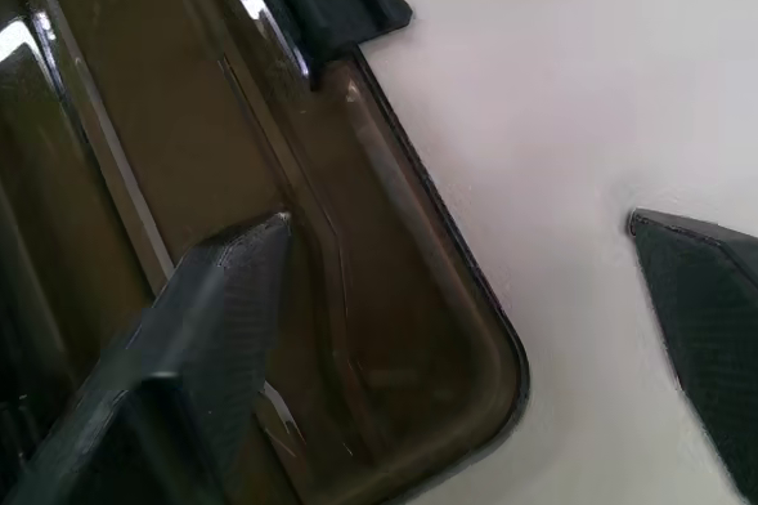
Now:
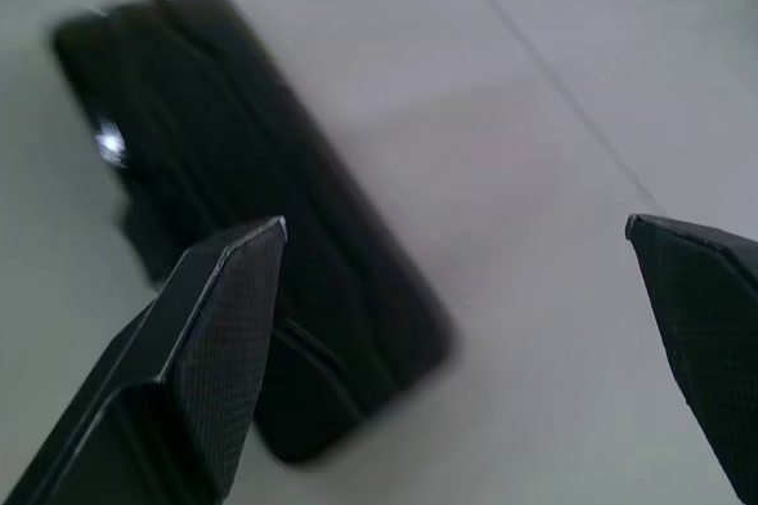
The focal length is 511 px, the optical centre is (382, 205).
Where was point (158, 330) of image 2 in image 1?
on the gripper
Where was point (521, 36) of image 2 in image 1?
out of view
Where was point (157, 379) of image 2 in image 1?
on the gripper
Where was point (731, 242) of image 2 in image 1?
on the gripper
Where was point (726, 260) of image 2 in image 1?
on the gripper
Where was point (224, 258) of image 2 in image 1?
on the gripper
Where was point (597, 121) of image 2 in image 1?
out of view
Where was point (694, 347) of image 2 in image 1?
on the gripper
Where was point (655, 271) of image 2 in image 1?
on the gripper
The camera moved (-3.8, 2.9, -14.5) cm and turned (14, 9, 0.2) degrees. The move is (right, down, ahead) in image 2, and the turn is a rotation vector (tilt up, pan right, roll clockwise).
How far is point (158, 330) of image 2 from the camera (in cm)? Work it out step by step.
In image 1: it moves with the camera, so can't triangulate
Depth by eye: about 6.2 cm
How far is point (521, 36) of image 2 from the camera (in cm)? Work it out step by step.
In image 1: out of view, so can't triangulate
Depth by eye: about 32.4 cm
